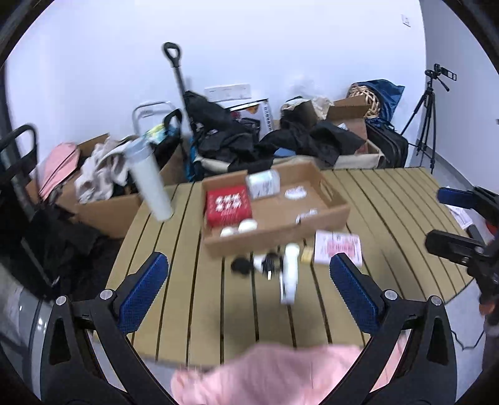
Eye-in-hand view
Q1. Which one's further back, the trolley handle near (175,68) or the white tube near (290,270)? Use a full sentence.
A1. Comparing how far the trolley handle near (175,68) and the white tube near (290,270) are from the camera, the farther is the trolley handle.

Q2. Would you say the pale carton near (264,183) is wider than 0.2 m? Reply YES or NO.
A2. NO

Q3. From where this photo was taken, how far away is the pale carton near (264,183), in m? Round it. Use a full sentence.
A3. The depth of the pale carton near (264,183) is 0.49 m.

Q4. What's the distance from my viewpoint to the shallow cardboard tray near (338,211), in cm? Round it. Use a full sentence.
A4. The shallow cardboard tray near (338,211) sits 37 cm from the camera.

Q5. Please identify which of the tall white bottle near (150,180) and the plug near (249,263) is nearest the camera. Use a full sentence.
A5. From the camera's viewpoint, the closer of the tall white bottle near (150,180) and the plug near (249,263) is the plug.

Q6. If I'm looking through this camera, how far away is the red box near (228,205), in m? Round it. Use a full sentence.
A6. The camera is separated from the red box near (228,205) by 0.46 m.

